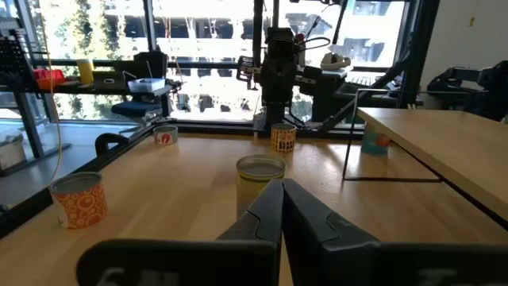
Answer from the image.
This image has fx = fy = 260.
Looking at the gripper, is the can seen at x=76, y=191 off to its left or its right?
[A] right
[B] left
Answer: [B] left
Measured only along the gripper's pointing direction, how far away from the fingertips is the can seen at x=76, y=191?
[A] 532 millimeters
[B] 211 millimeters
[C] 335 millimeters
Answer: [B] 211 millimeters
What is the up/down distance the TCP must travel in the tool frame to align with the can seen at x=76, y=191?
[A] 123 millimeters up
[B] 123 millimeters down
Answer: [B] 123 millimeters down
